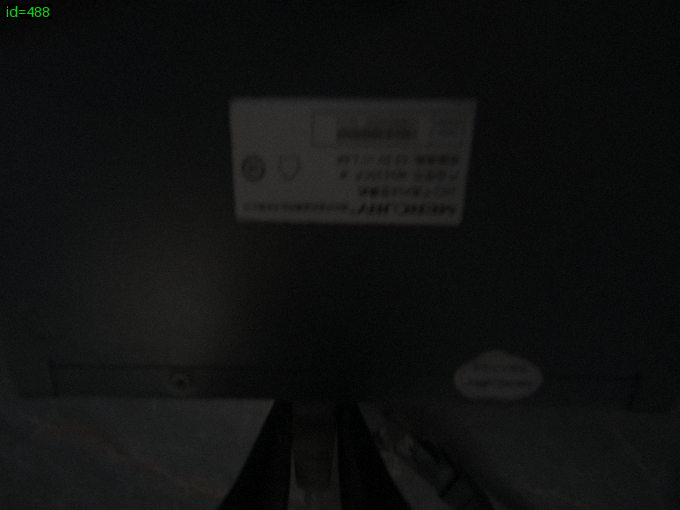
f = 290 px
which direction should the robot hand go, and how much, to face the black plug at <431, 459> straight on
Right: 40 millimetres, down: 16 millimetres.
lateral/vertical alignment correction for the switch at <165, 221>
Left: 29 millimetres, up: 65 millimetres.
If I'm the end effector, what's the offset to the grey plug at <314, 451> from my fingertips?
Right: 1 millimetre, down: 1 millimetre, back: 12 millimetres.
